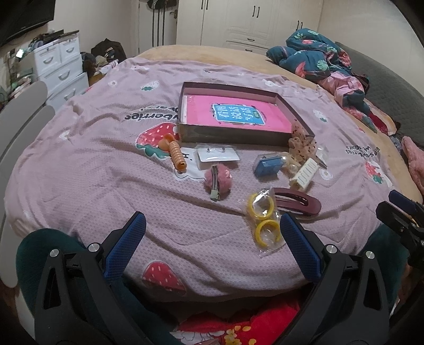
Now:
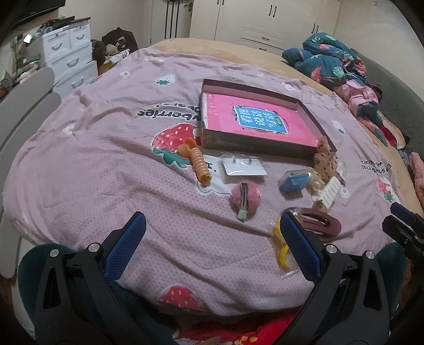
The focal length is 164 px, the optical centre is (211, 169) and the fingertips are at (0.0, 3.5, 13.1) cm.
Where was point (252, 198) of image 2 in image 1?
[222, 178]
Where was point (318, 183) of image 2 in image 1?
[294, 166]
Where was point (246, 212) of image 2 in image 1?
[217, 192]
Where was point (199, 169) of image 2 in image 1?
[175, 158]
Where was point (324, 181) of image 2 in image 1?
[300, 163]
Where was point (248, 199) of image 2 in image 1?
[219, 180]
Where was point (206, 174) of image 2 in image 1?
[181, 162]
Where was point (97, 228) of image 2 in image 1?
[88, 213]
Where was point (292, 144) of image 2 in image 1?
[267, 132]
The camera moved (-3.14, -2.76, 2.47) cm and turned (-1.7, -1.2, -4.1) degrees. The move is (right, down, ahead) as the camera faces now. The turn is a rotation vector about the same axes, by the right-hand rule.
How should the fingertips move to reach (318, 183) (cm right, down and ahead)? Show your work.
Match in image 1: (294, 166)
Lens distortion: too large to triangulate
Depth ≈ 23.9 cm
Right of the camera ≈ 18.5 cm
Down from the camera ≈ 2.4 cm
Offset = (right, down, depth) - fingertips = (18.5, 2.4, 23.9) - (0.0, 3.5, 13.1) = (18.5, -1.1, 10.8) cm
Would the fingertips close on that exact spot? no
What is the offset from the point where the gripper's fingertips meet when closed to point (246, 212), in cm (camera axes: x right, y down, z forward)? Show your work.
Match in image 1: (217, 192)
Lens distortion: small
With the camera's turn undone = (217, 192) rotated by (1.7, 1.2, 4.1) degrees = (219, 188)
Disparity in x = 219 - 246 = -27 px
Pixels from centre = 219 - 211 = 8 px
Depth = (focal length × move right - pixels from centre × move ahead) / disparity = (164 × (-3.14) - 8 × 2.47) / (-27) = (-514.96 - 19.76) / (-27) = -534.72 / (-27) = 19.8 cm
Right of the camera ≈ 4.4 cm
Down from the camera ≈ 5.4 cm
Offset = (right, down, depth) - fingertips = (4.4, 5.4, 19.8) - (0.0, 3.5, 13.1) = (4.4, 1.9, 6.7) cm
Would the fingertips close on that exact spot? no
